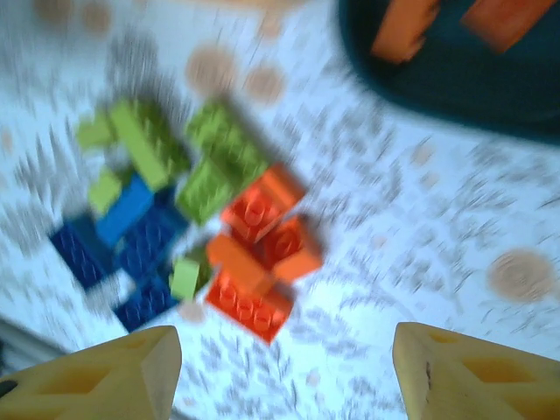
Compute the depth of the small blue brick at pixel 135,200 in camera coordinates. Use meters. 0.254m
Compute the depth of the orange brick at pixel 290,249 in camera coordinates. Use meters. 0.239m
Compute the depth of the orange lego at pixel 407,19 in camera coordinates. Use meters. 0.184m
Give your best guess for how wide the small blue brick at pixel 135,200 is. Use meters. 0.022m
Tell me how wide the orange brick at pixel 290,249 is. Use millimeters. 38mm
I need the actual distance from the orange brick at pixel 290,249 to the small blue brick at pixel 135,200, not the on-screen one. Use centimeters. 12.2cm
